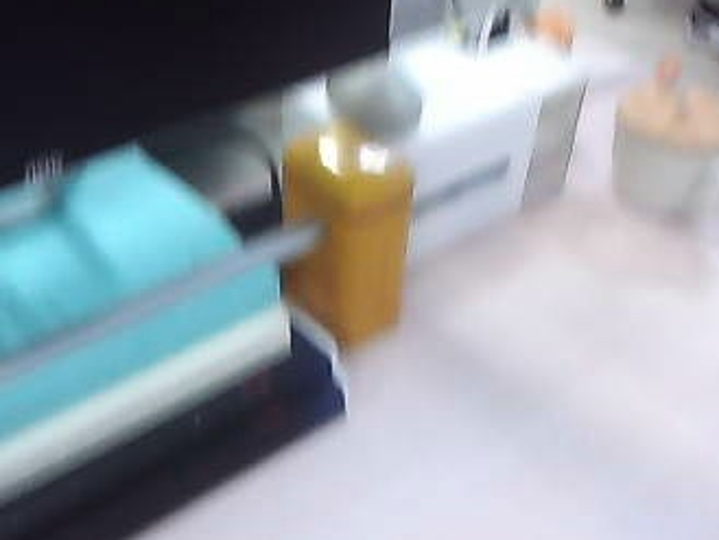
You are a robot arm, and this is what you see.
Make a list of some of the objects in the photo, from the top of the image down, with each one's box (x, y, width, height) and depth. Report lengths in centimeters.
white box: [284, 33, 302, 229], 77.9 cm
orange bottle: [284, 125, 129, 220], 64.3 cm

